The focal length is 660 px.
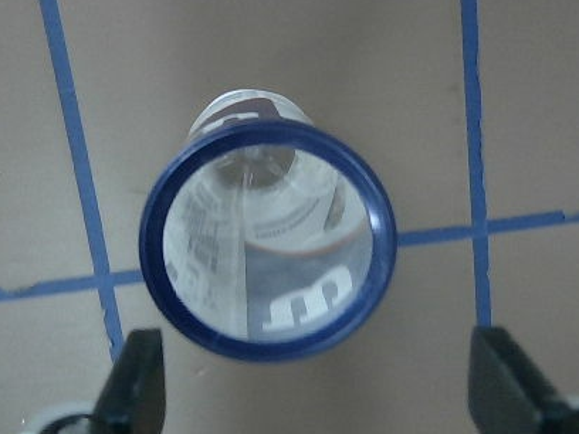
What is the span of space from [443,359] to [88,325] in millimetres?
234

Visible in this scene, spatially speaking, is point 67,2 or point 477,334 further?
point 67,2

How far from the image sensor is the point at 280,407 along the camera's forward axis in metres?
0.450

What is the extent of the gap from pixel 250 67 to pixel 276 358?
22.7 centimetres

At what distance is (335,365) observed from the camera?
0.445 meters

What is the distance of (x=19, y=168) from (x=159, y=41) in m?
0.114

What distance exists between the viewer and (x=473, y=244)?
0.430 m

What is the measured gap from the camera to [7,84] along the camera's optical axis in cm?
38.1

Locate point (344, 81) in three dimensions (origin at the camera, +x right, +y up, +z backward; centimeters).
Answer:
(3.3, 8.1, -39.6)

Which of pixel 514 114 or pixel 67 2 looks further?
pixel 514 114

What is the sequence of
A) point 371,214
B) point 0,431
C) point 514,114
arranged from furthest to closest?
point 0,431 > point 514,114 > point 371,214

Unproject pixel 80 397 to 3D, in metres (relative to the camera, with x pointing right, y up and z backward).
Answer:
(-0.138, -0.119, -0.437)

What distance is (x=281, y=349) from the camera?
0.206 m

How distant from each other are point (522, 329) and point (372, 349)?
0.332 ft

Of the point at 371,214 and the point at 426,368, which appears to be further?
the point at 426,368

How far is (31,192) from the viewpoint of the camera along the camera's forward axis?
39.9 cm

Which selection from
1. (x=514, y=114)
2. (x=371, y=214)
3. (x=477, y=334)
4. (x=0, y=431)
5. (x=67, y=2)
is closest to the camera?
(x=477, y=334)

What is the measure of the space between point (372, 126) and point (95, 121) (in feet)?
0.547

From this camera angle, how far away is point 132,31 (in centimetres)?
37.9

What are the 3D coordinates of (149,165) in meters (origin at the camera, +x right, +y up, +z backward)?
(-0.085, 0.032, -0.400)

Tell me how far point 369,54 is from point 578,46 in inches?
5.00

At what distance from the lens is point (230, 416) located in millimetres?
449

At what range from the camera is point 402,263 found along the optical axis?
42.9 centimetres
